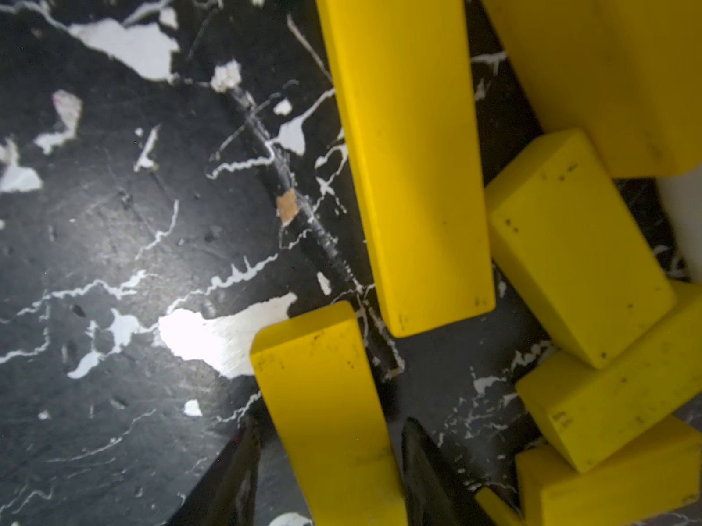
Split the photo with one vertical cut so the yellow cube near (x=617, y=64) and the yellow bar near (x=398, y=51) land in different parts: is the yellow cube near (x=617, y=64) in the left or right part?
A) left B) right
B
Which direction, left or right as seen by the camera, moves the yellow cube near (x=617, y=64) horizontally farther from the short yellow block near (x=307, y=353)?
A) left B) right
B
